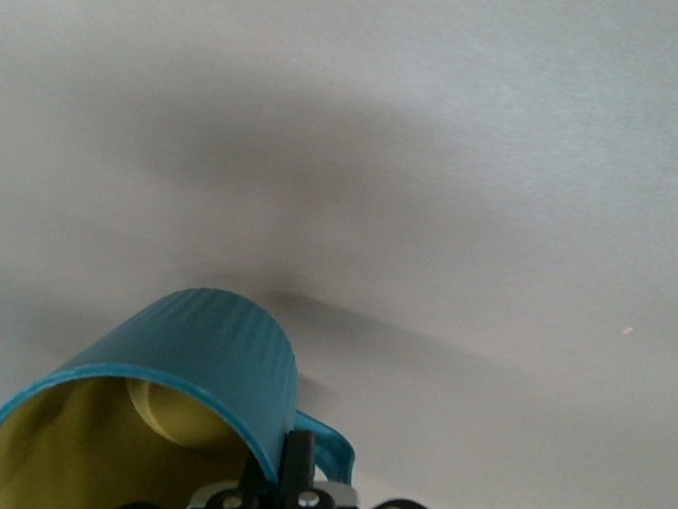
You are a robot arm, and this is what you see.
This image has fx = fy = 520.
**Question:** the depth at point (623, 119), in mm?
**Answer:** About 212 mm from the camera.

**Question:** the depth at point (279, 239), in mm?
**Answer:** About 238 mm from the camera.

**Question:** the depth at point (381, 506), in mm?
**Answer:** About 111 mm from the camera.

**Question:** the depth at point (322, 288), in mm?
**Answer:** About 242 mm from the camera.

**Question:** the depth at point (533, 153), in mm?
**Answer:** About 218 mm from the camera.

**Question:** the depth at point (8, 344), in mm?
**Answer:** About 267 mm from the camera.

